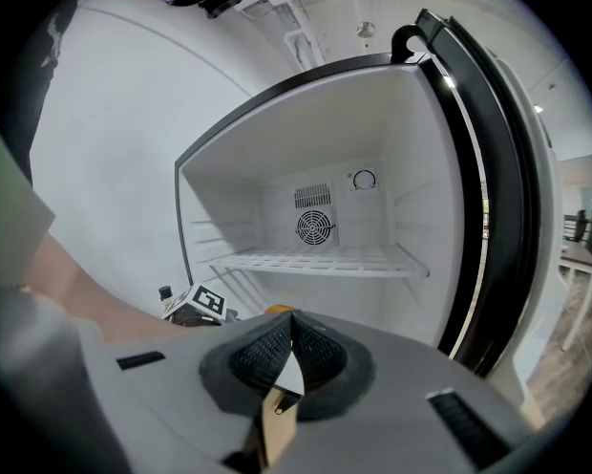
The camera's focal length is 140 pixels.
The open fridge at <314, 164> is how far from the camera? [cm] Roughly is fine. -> The depth is 28 centimeters.
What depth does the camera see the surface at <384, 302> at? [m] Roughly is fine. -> Roughly 0.28 meters from the viewpoint.
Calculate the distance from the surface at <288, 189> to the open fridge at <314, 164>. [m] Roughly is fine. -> Roughly 0.09 meters in a straight line.
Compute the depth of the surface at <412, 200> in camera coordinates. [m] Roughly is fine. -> Depth: 0.14 meters.
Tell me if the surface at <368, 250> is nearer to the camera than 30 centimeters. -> Yes
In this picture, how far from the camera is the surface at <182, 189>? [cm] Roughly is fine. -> 22 centimeters, roughly.
